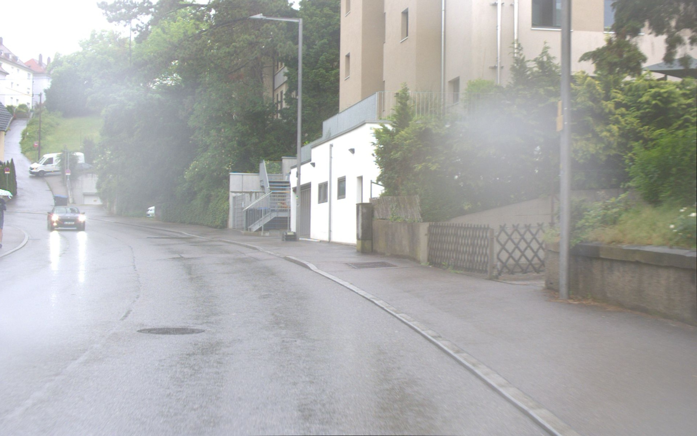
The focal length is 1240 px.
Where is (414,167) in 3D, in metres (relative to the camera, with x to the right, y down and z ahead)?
(1.63, -1.10, 29.91)

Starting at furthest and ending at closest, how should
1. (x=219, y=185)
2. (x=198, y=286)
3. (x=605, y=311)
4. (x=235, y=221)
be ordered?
(x=219, y=185) > (x=235, y=221) > (x=198, y=286) > (x=605, y=311)

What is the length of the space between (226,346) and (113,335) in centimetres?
186

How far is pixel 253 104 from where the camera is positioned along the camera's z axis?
65.0m

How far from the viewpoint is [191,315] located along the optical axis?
55.2 feet

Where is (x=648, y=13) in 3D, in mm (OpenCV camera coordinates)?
(3872, -2543, 15941)

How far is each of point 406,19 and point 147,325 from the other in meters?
32.2

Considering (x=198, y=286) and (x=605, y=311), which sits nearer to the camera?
(x=605, y=311)

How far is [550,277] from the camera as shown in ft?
75.1

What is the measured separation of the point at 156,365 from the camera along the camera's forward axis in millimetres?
11607

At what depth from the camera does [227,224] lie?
64.4m

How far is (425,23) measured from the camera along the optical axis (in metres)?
43.3

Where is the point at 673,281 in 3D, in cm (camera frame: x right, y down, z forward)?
(370, 75, 1405)

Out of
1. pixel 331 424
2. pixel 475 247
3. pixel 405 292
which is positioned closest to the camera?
pixel 331 424

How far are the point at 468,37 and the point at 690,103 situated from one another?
15858 mm

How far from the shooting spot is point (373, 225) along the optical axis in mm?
33155

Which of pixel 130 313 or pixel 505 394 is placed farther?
pixel 130 313

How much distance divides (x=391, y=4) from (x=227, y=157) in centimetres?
1546

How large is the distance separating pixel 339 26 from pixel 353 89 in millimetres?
9605

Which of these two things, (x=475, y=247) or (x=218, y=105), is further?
(x=218, y=105)

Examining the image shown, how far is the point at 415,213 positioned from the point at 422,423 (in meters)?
20.6

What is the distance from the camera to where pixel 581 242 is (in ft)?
56.7

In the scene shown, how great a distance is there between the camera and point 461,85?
42482mm
